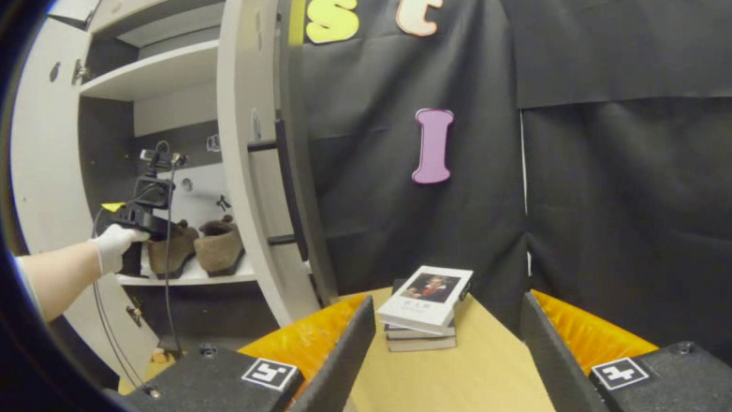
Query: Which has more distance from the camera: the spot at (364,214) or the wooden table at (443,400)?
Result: The spot at (364,214).
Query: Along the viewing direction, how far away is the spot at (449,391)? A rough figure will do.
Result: 52 cm.
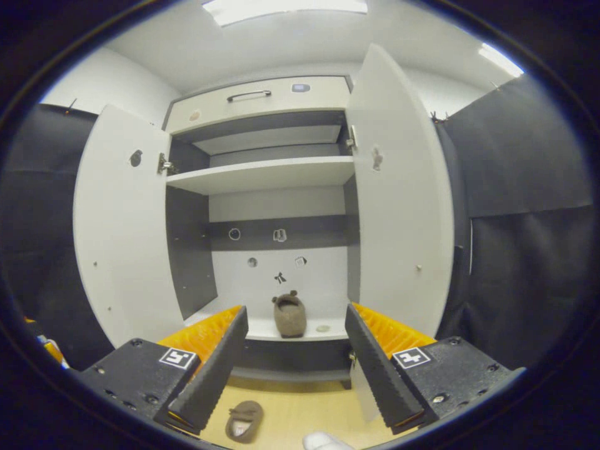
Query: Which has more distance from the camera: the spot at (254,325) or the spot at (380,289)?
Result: The spot at (254,325).
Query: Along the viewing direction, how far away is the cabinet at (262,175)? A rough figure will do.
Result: 46 cm.
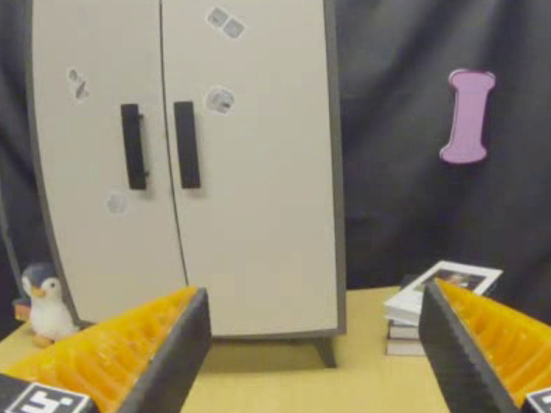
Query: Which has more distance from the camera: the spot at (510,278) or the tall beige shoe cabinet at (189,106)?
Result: The spot at (510,278).
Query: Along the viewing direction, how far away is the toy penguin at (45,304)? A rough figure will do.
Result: 88 cm.
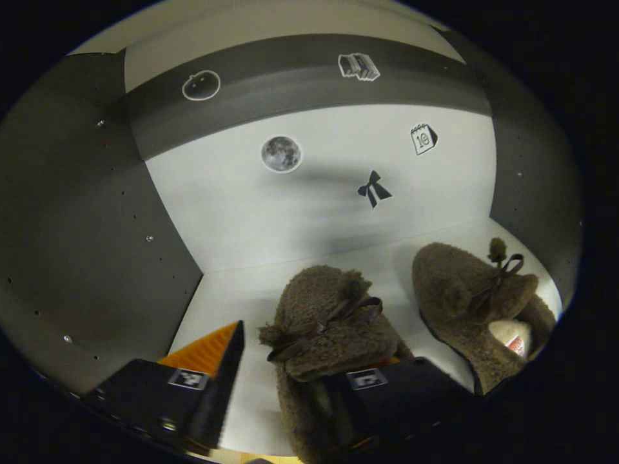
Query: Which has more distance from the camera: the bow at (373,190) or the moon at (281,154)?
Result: The bow.
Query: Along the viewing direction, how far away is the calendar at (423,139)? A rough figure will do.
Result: 21 cm.
